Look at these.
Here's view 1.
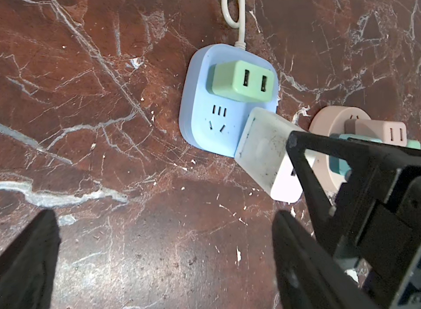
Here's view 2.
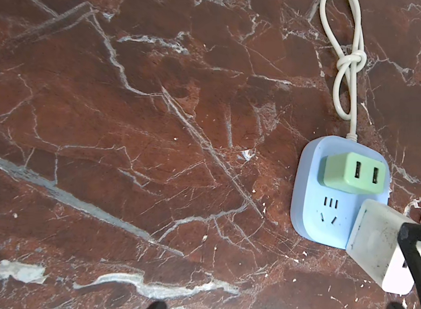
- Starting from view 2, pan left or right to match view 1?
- Right.
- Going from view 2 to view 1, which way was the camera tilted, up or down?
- Down.
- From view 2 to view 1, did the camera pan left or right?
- Right.
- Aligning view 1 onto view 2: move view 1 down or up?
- Down.
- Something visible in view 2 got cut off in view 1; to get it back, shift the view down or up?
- Up.
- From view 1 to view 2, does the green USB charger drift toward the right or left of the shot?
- Right.
